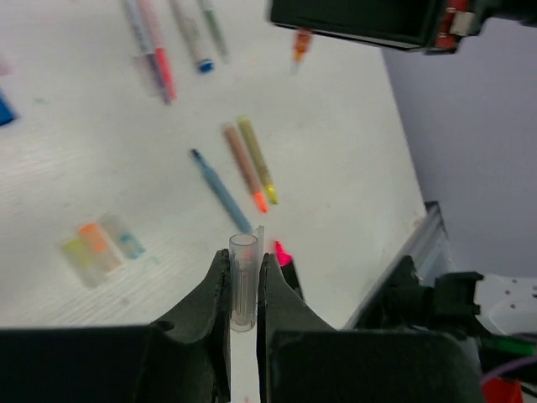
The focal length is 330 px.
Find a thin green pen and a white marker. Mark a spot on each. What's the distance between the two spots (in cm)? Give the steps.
Thin green pen: at (245, 125), depth: about 35.9 cm
White marker: at (189, 29), depth: about 31.8 cm
Gap across the image: about 9.9 cm
Depth gap = 35.9 - 31.8 = 4.1 cm
Distance = sqrt(gap across the image^2 + depth gap^2) = sqrt(9.9^2 + 4.1^2) = 10.7 cm
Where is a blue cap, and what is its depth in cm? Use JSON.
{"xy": [205, 66], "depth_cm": 32.6}
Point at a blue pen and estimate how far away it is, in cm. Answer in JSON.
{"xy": [210, 175], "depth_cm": 32.1}
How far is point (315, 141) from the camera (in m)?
0.453
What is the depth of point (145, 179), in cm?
28.2
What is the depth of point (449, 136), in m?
0.656
